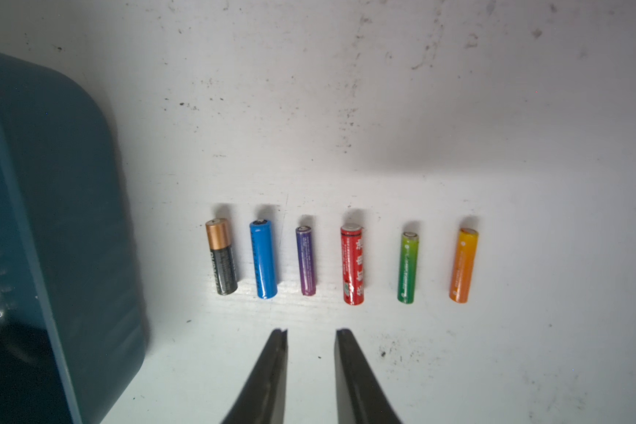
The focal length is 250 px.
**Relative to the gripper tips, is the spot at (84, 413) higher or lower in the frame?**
lower

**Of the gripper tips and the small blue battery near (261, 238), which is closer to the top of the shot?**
the small blue battery near (261, 238)

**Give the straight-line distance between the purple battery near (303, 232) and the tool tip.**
6.8 cm

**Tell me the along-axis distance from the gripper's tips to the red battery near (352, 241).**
6.1 cm

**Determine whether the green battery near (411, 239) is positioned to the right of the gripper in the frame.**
yep

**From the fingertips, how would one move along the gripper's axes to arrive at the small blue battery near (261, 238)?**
2.8 cm left, then 0.1 cm up, then 6.7 cm forward

